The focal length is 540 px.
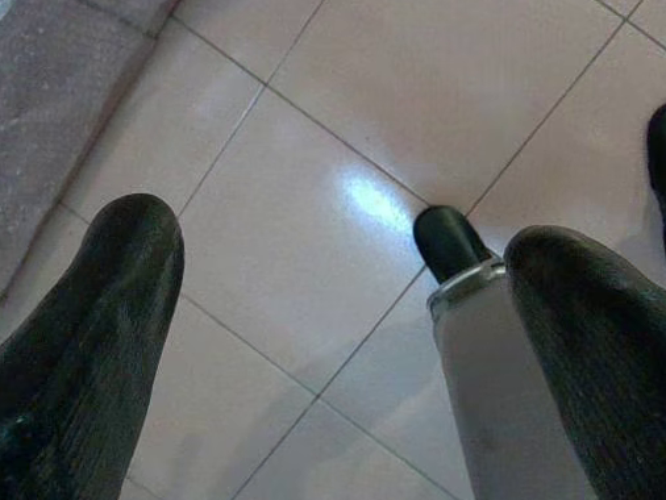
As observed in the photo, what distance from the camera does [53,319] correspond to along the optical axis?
0.066m

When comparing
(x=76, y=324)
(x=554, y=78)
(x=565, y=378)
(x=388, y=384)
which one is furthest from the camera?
(x=388, y=384)

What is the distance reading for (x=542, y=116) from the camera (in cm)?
58.5

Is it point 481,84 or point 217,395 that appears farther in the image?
point 217,395

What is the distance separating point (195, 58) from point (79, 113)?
0.162m

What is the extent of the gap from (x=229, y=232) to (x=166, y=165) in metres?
0.113

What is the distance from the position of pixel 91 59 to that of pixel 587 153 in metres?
0.512

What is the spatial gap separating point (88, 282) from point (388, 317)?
2.009 ft

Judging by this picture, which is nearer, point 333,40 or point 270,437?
point 333,40

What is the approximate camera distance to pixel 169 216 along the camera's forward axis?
101 mm

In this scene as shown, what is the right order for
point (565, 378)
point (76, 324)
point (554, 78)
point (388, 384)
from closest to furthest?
point (76, 324)
point (565, 378)
point (554, 78)
point (388, 384)

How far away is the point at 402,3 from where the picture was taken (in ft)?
1.875

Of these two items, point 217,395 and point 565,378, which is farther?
point 217,395

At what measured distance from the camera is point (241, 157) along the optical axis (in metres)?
0.641

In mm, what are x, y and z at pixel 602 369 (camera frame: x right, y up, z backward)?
(38, -17, -78)

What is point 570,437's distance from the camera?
3.39 inches

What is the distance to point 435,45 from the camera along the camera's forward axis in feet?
1.902

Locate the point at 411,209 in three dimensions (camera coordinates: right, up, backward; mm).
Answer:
(92, 48, -635)

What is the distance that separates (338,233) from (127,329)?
22.94 inches

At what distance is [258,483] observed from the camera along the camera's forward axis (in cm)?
75.4

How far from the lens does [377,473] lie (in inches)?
28.64

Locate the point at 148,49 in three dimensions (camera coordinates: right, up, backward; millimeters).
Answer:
(-206, 223, -578)
